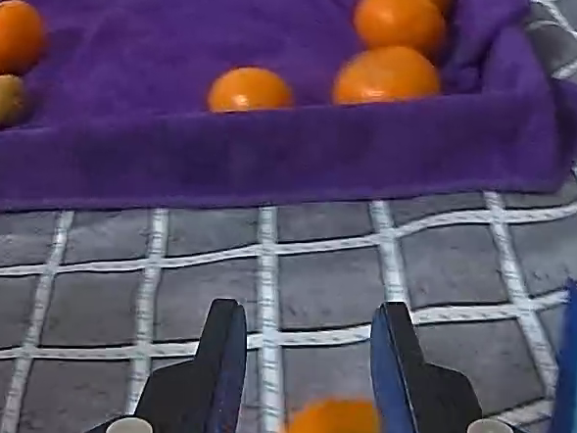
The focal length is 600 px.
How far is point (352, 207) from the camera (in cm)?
22.4
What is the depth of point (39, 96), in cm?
29.0
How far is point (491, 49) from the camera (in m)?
0.249
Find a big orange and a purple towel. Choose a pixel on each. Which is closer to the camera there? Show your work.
Big orange: pixel (389, 18), depth ≈ 26.2 cm
Purple towel: pixel (144, 13), depth ≈ 34.2 cm
Compare the depths: 26.2 < 34.2
Closer: big orange
